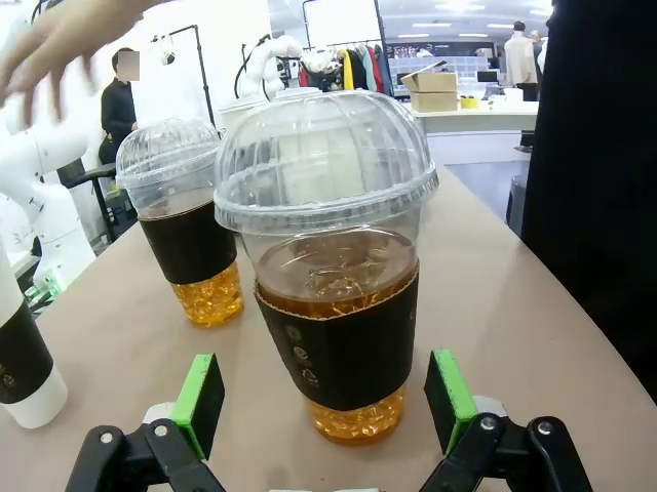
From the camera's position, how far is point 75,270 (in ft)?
2.19

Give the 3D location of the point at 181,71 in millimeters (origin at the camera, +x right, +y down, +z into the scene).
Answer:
(-1033, -1291, 2219)

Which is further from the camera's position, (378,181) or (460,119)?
(460,119)

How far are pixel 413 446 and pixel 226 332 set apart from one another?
0.19 m

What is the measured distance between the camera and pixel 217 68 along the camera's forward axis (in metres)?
2.31

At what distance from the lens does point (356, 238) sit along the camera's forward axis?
0.12 metres

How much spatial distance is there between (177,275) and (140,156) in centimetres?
10.0

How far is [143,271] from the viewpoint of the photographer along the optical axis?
44.7cm

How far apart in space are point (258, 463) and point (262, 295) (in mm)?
109

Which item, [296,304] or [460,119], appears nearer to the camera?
[296,304]

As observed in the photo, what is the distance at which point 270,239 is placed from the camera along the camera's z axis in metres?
0.12

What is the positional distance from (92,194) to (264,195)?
374.6cm

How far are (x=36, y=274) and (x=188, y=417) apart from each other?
85.0cm

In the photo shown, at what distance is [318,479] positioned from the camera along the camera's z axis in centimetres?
17.5

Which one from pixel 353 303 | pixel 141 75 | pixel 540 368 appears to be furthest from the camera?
pixel 141 75

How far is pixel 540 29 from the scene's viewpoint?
4.03 meters

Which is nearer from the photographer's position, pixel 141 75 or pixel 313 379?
pixel 313 379

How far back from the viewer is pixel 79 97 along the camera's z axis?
2.14m

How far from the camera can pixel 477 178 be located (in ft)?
11.12

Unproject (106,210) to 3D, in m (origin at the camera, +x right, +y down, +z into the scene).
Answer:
(-1.879, -0.389, 2.722)

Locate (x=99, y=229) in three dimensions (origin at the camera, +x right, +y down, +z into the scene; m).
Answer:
(-2.284, -0.275, 3.187)

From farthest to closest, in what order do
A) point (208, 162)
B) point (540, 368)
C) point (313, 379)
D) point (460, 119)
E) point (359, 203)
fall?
point (460, 119) → point (208, 162) → point (540, 368) → point (313, 379) → point (359, 203)

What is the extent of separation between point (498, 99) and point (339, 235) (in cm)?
199.0
